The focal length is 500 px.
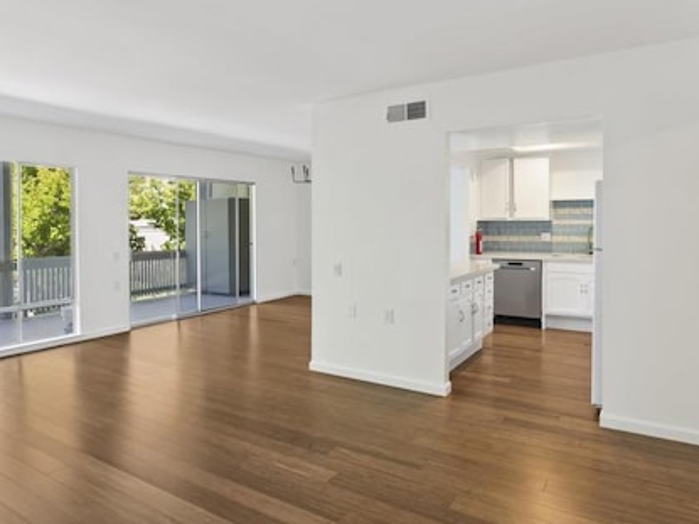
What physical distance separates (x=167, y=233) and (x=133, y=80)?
377 centimetres

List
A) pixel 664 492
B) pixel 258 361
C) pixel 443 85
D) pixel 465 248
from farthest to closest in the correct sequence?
1. pixel 465 248
2. pixel 258 361
3. pixel 443 85
4. pixel 664 492

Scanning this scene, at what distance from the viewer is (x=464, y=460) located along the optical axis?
3.24 m

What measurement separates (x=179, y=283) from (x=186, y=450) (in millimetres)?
4878

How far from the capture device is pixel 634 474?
10.2 ft

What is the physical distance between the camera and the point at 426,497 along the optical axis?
9.18 feet

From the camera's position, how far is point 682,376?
3.54 meters

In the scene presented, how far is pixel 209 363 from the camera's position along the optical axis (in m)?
5.37

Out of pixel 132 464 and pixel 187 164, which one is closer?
pixel 132 464

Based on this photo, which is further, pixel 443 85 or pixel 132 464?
pixel 443 85

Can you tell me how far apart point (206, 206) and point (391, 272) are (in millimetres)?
4611

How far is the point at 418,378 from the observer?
15.0 ft

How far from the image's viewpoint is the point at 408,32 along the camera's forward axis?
10.3 feet

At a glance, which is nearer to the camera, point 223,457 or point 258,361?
point 223,457

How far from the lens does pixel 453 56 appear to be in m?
3.59

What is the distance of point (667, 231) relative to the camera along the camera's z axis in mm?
3512

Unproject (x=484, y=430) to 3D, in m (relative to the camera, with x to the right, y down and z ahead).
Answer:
(0.96, 1.20, 3.72)

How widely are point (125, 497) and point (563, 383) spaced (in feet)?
12.5

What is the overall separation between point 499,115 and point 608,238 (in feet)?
4.06

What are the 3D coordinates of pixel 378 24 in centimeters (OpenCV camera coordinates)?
(17, -146, 299)

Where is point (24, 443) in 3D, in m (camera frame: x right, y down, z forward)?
(-2.22, 1.23, 3.33)

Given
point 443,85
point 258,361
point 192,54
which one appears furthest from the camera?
point 258,361

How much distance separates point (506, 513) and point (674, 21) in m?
2.98
